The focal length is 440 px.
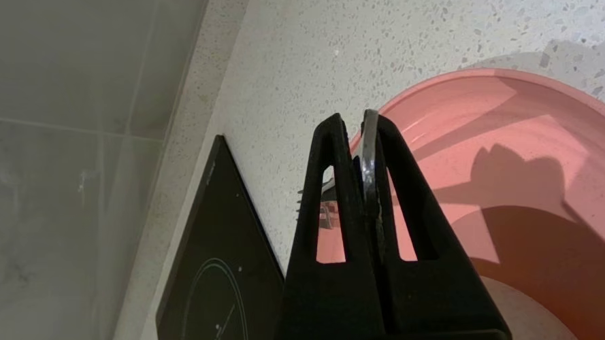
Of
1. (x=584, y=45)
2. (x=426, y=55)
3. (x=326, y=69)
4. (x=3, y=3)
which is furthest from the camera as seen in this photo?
(x=3, y=3)

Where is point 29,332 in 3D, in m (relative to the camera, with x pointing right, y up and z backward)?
(-0.393, -0.234, -0.659)

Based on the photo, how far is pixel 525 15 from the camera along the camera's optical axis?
0.602 feet

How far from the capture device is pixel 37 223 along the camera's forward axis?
0.567m

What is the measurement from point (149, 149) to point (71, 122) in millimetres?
94

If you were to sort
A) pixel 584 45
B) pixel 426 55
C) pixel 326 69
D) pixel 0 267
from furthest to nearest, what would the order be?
pixel 0 267 → pixel 326 69 → pixel 426 55 → pixel 584 45

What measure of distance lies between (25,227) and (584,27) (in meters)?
0.620

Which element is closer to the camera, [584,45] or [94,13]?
[584,45]

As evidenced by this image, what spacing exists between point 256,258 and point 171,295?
26.3 cm

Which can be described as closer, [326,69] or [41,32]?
[326,69]

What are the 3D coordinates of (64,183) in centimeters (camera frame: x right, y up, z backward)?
(-29.1, -1.6, -55.1)

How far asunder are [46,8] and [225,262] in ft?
1.006

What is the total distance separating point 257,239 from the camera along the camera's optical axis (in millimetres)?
389

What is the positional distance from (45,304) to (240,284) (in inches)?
15.62

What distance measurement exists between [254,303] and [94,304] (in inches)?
16.35

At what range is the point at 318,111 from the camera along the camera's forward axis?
1.064ft

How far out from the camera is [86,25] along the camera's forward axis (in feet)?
1.503

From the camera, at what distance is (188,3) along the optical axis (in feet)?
1.577

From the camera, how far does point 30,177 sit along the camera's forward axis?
0.530 m

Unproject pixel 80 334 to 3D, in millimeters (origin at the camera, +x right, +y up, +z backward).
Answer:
(-341, -252, -700)

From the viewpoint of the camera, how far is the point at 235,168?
450mm

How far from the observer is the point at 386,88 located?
0.258m

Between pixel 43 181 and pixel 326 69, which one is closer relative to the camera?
pixel 326 69
